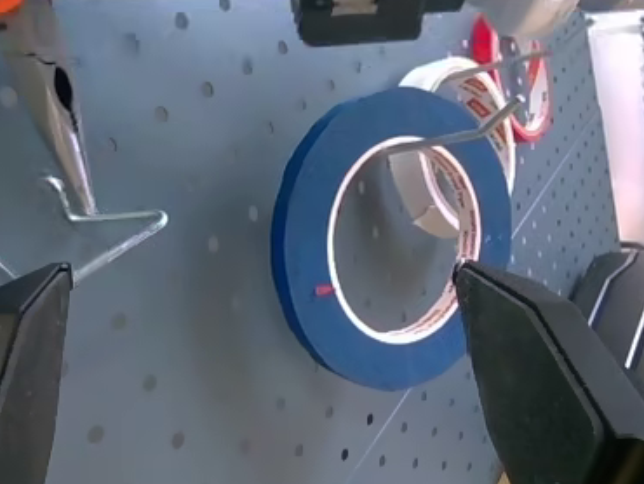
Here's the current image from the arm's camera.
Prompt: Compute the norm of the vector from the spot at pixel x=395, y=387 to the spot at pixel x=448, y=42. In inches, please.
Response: About 9 inches

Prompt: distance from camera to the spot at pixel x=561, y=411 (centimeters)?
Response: About 10 centimeters

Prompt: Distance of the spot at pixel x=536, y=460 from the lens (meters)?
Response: About 0.10 meters

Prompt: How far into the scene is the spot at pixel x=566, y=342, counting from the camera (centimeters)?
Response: About 10 centimeters

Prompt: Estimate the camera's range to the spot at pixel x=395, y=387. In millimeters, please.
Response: About 312 millimeters

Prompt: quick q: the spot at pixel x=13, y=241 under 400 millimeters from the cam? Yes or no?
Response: Yes

